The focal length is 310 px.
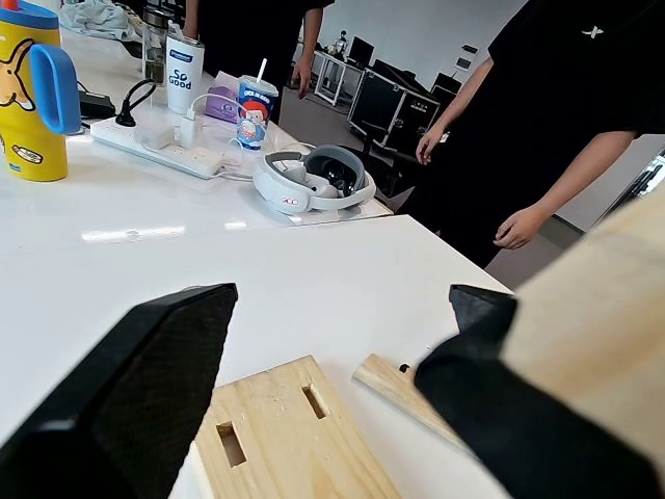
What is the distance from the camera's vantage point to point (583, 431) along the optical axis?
5.2cm

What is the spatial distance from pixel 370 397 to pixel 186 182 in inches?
19.91

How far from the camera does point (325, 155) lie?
75.2 cm

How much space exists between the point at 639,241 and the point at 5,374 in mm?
391

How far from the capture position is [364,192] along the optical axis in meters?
0.703

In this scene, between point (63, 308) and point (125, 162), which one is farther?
point (125, 162)

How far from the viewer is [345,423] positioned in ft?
0.975

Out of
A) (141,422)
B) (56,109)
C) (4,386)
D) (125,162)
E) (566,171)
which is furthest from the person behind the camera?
(566,171)

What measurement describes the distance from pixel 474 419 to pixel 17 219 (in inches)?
21.02

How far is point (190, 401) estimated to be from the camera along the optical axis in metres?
0.072

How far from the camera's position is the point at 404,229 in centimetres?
77.4

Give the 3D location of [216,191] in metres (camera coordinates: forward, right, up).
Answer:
(0.601, -0.235, 0.154)

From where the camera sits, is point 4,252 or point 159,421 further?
point 4,252

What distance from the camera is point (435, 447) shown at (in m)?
0.336

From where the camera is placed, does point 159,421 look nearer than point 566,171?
Yes

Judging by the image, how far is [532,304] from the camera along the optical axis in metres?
0.070

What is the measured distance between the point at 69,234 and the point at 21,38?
225 millimetres

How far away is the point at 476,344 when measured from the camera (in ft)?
0.226

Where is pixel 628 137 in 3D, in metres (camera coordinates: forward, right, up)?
(0.805, 0.744, 0.348)

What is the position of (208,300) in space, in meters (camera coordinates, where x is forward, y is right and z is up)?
(0.079, -0.033, -0.007)

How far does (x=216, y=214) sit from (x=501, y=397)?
0.554 m

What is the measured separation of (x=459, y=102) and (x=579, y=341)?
1.205 meters

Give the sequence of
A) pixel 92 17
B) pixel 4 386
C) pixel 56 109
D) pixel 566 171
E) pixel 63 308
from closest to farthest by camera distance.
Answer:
pixel 4 386 < pixel 63 308 < pixel 56 109 < pixel 566 171 < pixel 92 17
